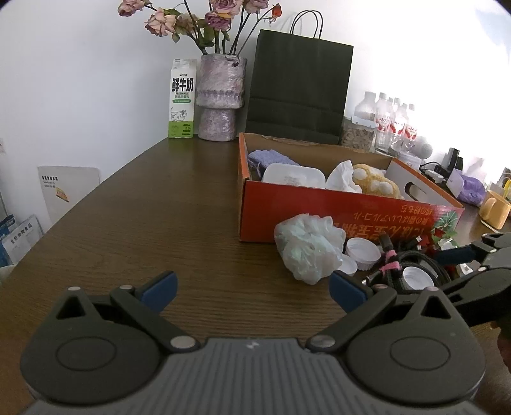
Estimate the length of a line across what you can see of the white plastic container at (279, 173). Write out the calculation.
Real size: about 6.4 cm
Edge pixels: (264, 172), (325, 178)
Apparent size = sqrt((325 - 264)^2 + (178 - 172)^2) = 61 px
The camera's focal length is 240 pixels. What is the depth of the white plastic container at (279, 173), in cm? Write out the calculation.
Depth = focal length * real size / apparent size = 240 * 6.4 / 61 = 25.2 cm
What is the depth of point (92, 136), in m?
0.722
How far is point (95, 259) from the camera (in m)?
0.201
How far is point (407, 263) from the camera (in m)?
0.217
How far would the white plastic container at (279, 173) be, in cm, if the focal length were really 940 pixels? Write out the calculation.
Depth = focal length * real size / apparent size = 940 * 6.4 / 61 = 98.6 cm
